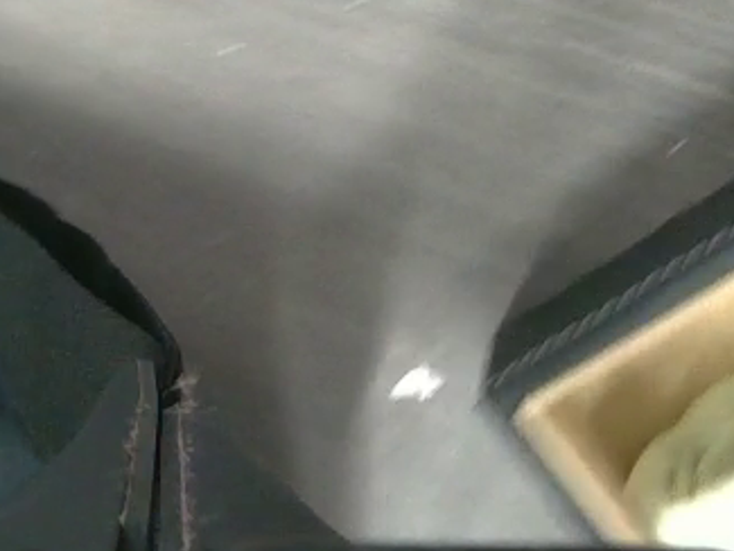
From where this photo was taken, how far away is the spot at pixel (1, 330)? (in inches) Approximately 7.3 inches
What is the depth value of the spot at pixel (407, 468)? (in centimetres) Approximately 26.2 centimetres
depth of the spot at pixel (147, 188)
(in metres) Approximately 0.258 metres
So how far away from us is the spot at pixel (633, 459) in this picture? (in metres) Approximately 0.245 metres
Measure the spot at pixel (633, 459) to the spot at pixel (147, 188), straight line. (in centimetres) Approximately 13.8 centimetres
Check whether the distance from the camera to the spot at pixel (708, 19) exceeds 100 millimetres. Yep
